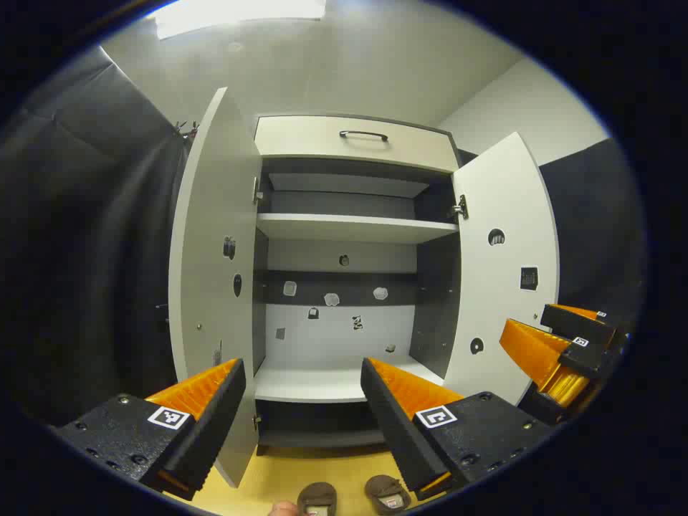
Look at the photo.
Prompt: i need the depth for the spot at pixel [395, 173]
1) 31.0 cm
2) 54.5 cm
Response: 2

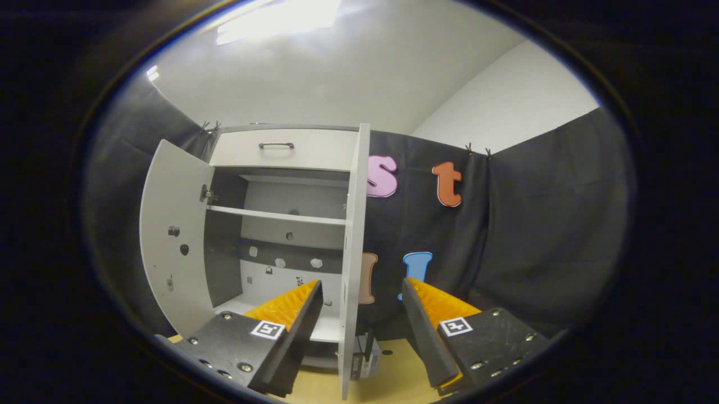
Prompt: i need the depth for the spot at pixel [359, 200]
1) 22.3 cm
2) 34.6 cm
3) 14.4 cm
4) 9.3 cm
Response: 1

